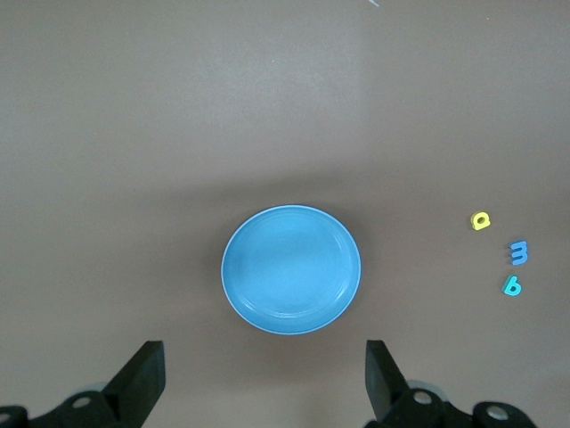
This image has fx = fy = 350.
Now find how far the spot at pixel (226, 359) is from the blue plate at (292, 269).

approx. 7.3 in

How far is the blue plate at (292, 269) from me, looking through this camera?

approx. 20.1 in

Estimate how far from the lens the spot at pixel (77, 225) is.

approx. 18.9 in

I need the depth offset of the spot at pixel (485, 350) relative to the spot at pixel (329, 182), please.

approx. 3.5 in

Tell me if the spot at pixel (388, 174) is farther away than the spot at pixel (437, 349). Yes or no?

no

